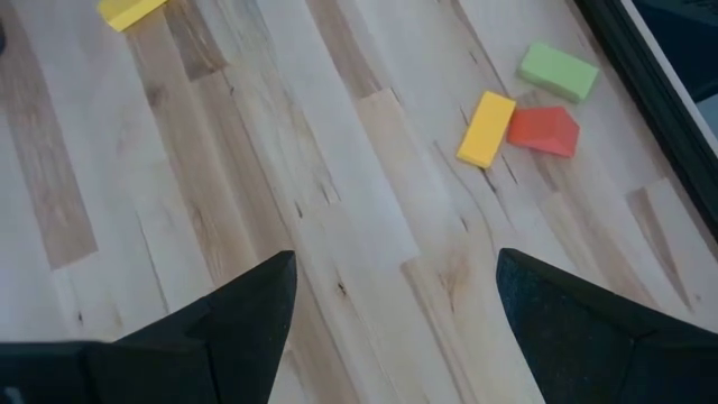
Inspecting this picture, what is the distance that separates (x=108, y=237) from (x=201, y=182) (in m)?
0.10

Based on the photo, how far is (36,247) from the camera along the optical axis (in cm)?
32.8

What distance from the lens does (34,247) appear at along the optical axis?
0.33 metres

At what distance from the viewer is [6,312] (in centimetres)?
32.1

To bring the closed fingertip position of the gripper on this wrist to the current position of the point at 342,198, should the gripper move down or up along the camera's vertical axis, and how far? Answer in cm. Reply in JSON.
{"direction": "up", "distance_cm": 2.6}

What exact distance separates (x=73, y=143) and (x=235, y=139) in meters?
0.16

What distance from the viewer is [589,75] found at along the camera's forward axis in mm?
309

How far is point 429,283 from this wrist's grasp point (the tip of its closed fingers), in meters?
0.21

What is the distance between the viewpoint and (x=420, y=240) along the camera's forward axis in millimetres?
312

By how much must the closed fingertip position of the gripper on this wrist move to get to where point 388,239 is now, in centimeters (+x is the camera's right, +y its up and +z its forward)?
(1.2, -1.0, 20.4)

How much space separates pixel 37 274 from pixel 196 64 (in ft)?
0.78

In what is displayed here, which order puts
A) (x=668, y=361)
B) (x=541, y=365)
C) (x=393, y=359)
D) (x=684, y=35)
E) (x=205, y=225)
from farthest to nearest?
1. (x=684, y=35)
2. (x=205, y=225)
3. (x=393, y=359)
4. (x=541, y=365)
5. (x=668, y=361)

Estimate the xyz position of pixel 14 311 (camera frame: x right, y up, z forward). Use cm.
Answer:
(-30.9, -9.3, 32.0)

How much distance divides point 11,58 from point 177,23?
168 mm

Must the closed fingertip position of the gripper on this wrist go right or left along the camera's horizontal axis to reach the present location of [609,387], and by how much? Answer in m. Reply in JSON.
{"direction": "right", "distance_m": 0.033}

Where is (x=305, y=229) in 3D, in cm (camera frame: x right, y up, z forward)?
(-5.0, -2.0, 31.8)

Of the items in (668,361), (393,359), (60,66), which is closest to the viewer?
(668,361)

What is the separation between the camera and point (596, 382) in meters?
0.07

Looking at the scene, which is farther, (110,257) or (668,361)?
(110,257)

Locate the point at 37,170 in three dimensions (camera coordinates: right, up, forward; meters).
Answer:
(-0.305, 0.034, 0.339)

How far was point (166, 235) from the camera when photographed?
324 mm

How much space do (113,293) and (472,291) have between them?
12.28 inches

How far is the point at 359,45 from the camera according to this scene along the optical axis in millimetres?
339

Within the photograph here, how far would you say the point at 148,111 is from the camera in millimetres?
341

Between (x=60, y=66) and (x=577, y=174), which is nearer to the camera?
(x=577, y=174)

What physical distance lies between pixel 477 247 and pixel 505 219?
0.112 feet
